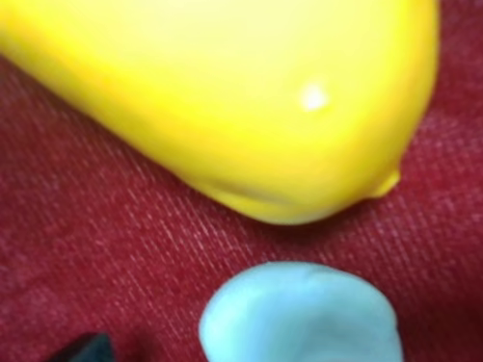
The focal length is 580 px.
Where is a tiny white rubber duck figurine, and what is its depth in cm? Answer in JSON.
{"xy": [299, 337], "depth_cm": 12.8}
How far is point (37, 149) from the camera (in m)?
0.14
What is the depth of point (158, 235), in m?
0.14
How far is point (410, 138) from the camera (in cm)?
9.9
